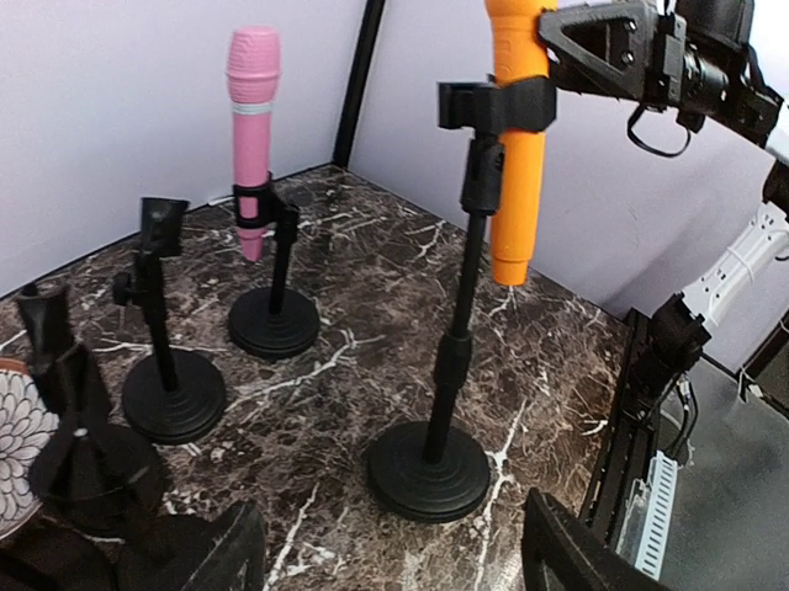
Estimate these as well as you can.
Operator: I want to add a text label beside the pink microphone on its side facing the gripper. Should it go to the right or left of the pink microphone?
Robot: right
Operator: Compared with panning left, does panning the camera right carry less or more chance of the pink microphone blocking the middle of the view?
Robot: less
